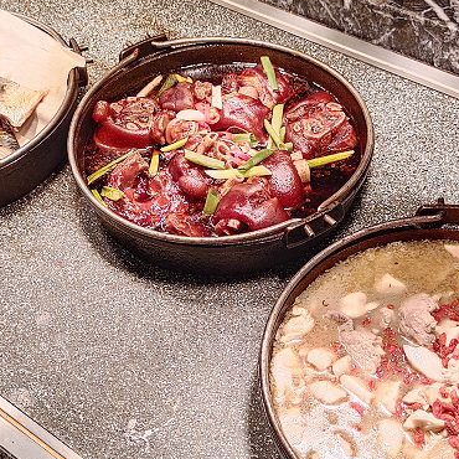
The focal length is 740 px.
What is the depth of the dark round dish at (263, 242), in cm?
88.2
